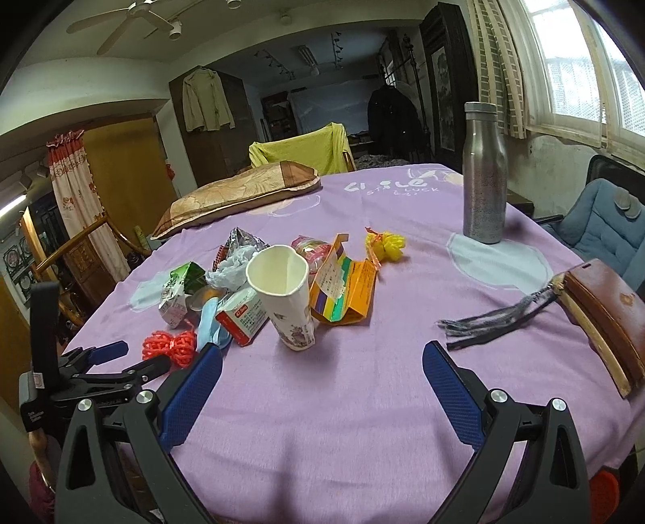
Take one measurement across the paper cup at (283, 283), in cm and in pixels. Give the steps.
Real size ~ 9.2 cm
Edges: (264, 249), (314, 337)
Apparent size = sqrt((314 - 264)**2 + (337 - 249)**2) = 101 px
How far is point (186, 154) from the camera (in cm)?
211.3
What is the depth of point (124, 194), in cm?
157.5
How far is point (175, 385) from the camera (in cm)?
7.5
